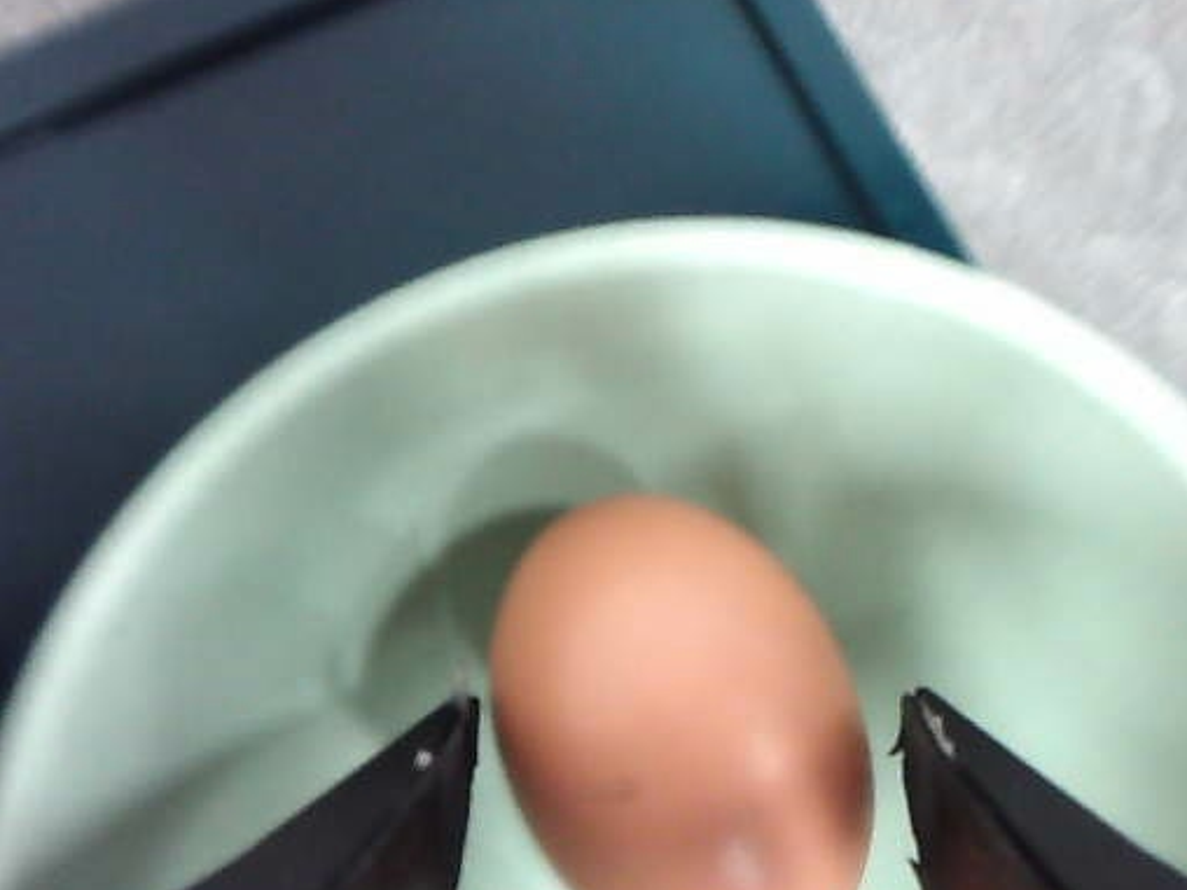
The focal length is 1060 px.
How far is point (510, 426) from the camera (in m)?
0.14
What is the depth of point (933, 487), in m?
0.14
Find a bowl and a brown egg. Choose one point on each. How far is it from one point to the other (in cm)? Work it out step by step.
Bowl: pixel (1022, 531), depth ≈ 13.9 cm
Brown egg: pixel (678, 718), depth ≈ 10.9 cm
Offset across the image ≈ 4.8 cm
Depth offset = 13.9 − 10.9 = 3.0 cm
Straight-line distance = √(offset across the image² + depth offset²) = √(4.8² + 3.0²) = 5.7 cm
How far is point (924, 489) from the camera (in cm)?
14.4
